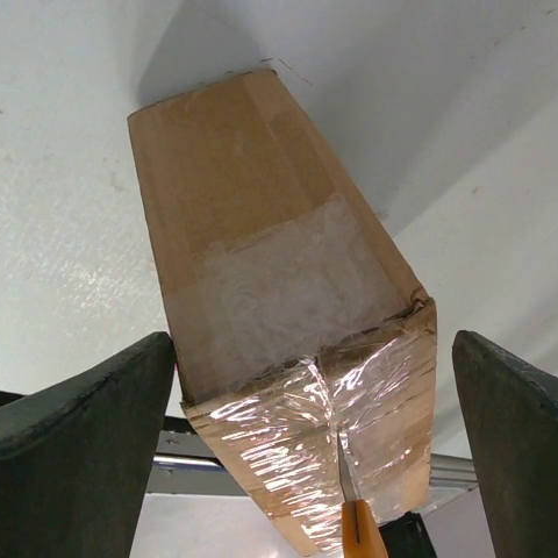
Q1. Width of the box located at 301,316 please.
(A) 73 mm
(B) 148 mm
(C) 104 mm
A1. A

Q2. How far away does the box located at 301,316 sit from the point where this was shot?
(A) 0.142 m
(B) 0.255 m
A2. A

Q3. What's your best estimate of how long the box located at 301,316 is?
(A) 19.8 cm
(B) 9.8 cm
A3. A

